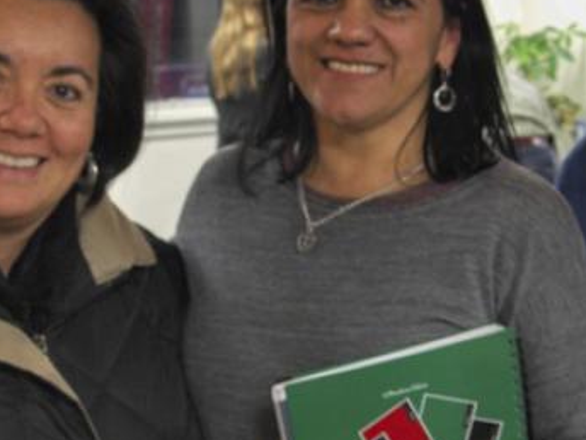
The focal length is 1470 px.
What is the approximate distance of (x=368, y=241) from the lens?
5.26 ft

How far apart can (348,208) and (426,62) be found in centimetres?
19

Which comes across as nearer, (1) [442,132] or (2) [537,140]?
(1) [442,132]

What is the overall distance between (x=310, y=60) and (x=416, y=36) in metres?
0.12

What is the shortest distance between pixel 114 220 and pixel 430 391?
0.42 metres

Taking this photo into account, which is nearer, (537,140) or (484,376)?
(484,376)

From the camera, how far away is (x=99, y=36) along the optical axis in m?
1.67

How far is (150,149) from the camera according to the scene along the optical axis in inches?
329

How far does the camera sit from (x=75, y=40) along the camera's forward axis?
1.62 metres

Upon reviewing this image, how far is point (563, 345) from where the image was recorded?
5.08ft

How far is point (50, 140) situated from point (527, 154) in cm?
299

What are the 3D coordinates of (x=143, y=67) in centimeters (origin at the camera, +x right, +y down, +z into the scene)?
(-17, -18, 174)

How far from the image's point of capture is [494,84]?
1.75 meters

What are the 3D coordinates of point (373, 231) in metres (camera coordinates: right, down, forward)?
(0.09, 0.01, 1.61)

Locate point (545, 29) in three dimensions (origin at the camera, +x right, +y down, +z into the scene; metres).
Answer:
(1.51, -1.13, 8.85)

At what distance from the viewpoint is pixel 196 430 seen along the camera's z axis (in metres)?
1.63

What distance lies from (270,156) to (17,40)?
0.35 metres

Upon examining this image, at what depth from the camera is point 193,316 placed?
168cm

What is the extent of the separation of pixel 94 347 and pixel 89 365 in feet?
0.08

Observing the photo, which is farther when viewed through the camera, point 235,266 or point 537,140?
point 537,140

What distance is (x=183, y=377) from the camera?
1644 millimetres
